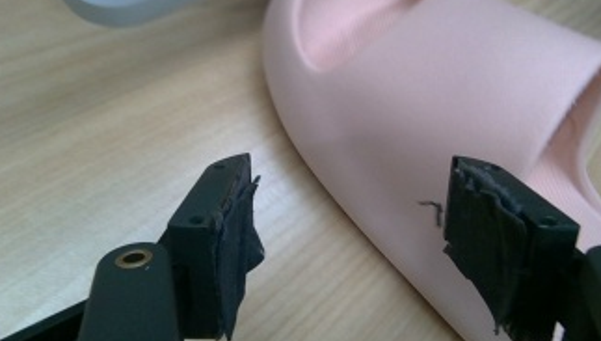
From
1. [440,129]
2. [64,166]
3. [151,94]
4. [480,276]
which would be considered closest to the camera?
[480,276]

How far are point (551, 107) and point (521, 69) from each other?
0.018 m

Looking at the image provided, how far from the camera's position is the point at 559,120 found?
121 mm

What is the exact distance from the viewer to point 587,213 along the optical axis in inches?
7.01

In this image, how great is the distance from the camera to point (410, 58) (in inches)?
5.83

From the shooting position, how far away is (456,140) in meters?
0.134

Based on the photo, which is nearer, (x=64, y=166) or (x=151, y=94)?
(x=64, y=166)

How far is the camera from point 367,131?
15.0cm

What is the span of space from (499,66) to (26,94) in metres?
0.181

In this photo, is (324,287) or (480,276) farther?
(324,287)

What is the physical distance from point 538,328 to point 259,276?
0.335ft

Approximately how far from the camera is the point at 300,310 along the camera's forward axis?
0.155m

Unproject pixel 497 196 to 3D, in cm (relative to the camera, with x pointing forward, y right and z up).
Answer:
(8.3, 4.1, -0.5)

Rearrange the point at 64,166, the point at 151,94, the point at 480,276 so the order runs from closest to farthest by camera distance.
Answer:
the point at 480,276 → the point at 64,166 → the point at 151,94

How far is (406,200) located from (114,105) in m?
0.127

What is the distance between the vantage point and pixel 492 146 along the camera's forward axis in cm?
12.8

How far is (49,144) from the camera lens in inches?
6.28

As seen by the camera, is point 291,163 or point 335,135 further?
point 291,163

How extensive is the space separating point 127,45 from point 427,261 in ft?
0.529

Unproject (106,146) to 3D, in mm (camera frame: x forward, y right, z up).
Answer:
(165, -78, 10)

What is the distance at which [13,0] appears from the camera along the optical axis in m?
0.184

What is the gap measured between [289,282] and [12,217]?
0.338ft

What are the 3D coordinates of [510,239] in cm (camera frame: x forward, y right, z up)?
(7.7, 4.1, -1.3)
